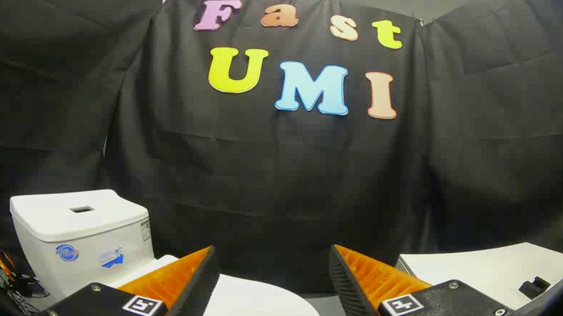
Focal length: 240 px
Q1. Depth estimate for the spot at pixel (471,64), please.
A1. About 0.817 metres.

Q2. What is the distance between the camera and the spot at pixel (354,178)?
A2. About 1.089 metres.

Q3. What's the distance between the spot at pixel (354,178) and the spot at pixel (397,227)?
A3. About 0.387 metres.

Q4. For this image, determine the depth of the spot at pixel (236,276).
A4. About 1.024 metres.

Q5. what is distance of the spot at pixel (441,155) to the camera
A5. About 0.940 metres.

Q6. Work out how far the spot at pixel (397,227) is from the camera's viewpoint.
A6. About 1.060 metres.

